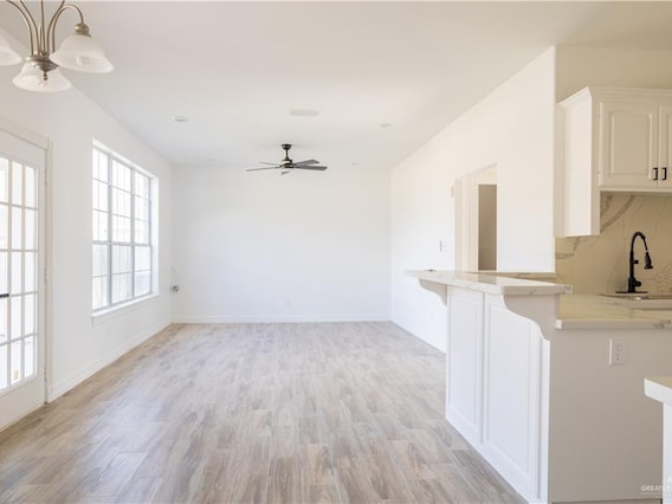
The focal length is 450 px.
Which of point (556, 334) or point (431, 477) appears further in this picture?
point (431, 477)

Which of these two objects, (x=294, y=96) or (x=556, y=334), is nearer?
(x=556, y=334)

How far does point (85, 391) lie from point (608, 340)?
4.07 meters

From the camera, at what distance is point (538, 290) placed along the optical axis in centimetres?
204

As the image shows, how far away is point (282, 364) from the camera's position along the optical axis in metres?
5.02

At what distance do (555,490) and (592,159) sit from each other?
2.11 m

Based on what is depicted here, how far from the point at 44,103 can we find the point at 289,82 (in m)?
2.04

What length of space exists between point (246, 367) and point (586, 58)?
423 cm

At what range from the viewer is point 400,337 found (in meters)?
6.69

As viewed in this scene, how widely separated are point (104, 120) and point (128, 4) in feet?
8.12

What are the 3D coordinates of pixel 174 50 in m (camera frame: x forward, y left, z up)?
(3.36, 1.22, 1.52)

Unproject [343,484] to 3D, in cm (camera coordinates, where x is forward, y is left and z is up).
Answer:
(243, -4, -126)

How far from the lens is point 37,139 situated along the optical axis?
11.6 ft

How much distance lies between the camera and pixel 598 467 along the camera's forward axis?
212 centimetres

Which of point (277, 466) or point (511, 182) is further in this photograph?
point (511, 182)

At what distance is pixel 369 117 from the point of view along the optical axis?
5084mm

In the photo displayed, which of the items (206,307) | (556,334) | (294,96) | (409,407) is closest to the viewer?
(556,334)

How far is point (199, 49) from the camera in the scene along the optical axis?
132 inches

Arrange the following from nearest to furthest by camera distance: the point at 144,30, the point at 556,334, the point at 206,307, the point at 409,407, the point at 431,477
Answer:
the point at 556,334 < the point at 431,477 < the point at 144,30 < the point at 409,407 < the point at 206,307

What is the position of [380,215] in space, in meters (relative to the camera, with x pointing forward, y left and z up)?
(8.36, -0.82, 0.67)

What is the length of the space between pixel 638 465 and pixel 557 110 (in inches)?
94.7

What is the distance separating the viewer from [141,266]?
6.68m

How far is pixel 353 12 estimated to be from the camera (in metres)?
2.87
